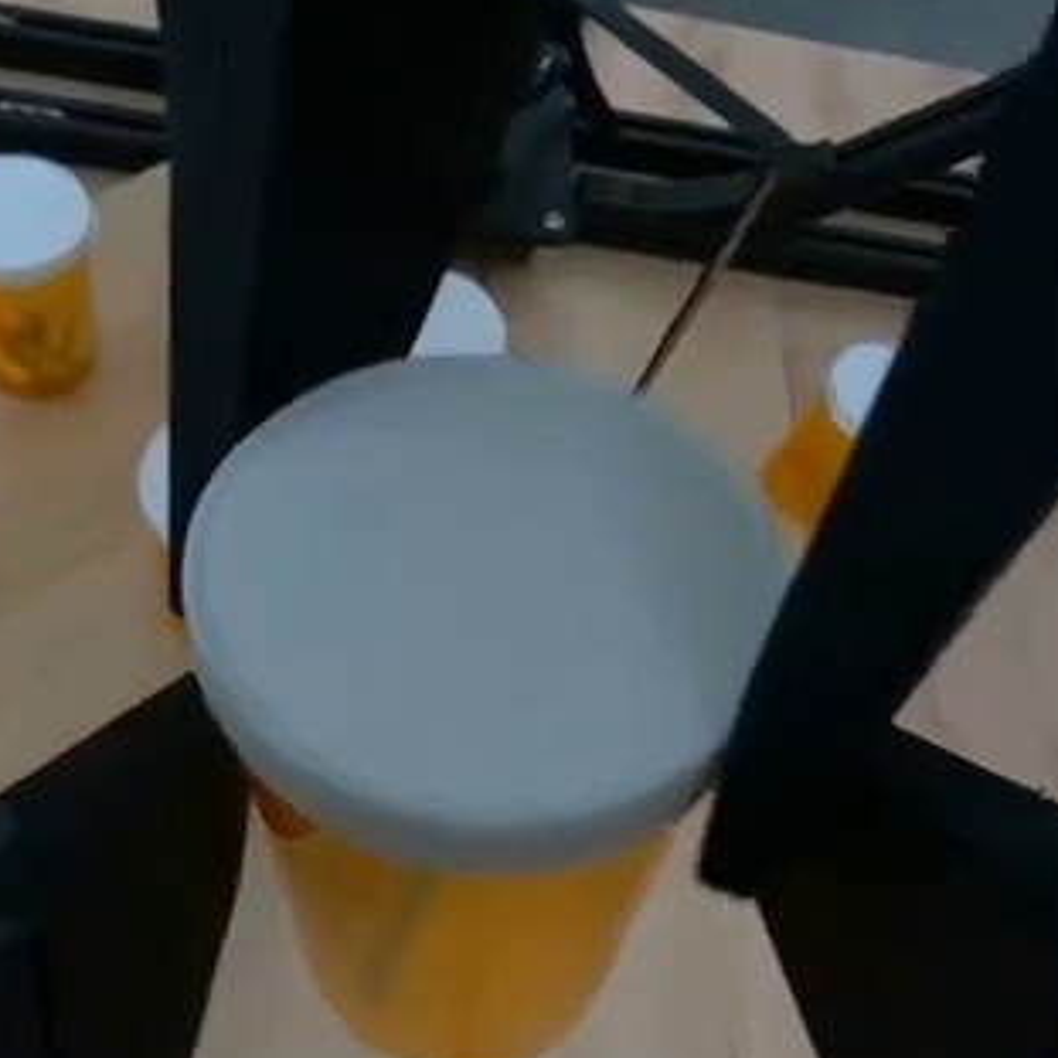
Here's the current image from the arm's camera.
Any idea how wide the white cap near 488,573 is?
about 4.2 cm
